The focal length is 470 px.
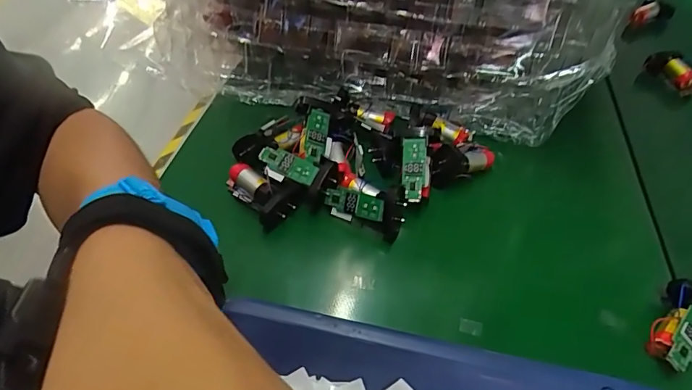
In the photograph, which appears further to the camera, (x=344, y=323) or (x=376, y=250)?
(x=376, y=250)

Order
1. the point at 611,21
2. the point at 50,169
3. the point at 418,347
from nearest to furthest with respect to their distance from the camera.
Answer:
the point at 418,347
the point at 50,169
the point at 611,21

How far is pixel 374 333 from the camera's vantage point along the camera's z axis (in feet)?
0.718

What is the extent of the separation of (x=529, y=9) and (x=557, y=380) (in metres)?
0.223

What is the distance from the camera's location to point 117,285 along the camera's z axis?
0.145m

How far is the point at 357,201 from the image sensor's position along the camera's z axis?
298 millimetres

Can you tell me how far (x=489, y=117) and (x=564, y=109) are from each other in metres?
0.053

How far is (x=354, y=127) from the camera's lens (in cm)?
35.0

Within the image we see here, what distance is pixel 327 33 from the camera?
337 millimetres

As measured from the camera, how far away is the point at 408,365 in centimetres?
21.4

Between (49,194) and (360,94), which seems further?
(360,94)

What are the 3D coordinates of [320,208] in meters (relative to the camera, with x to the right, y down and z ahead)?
(-0.017, 0.009, 0.310)

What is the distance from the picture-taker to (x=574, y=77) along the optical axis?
0.319 metres

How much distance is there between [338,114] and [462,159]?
95 mm

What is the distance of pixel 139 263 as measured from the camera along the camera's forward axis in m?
0.154

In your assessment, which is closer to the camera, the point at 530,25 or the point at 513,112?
the point at 530,25

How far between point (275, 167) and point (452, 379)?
0.561 ft

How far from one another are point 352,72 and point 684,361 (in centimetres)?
27.6

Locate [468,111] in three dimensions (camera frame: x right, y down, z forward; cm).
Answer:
(9.6, -6.5, 36.3)

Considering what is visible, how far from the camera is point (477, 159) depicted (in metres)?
0.329

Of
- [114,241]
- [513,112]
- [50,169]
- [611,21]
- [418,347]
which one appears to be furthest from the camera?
[513,112]

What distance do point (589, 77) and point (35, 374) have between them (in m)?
0.348

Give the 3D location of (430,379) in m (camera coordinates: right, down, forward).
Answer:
(0.039, 0.084, 0.213)
